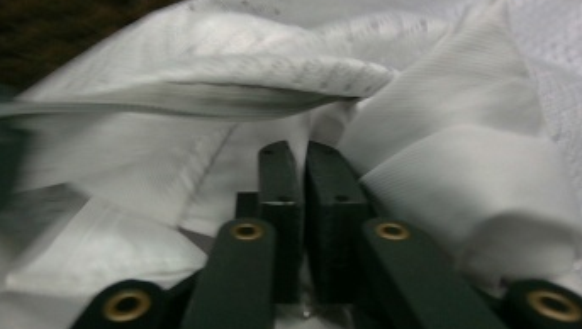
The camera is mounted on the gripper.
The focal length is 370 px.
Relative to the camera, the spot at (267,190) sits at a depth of 8.0 centimeters.
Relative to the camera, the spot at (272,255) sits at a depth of 6.4 centimeters.
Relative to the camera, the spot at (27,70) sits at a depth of 13.3 centimeters.
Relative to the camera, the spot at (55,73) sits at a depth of 14.2 centimeters.
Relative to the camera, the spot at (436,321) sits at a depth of 5.1 centimeters.
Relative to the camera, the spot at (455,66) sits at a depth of 9.3 centimeters.
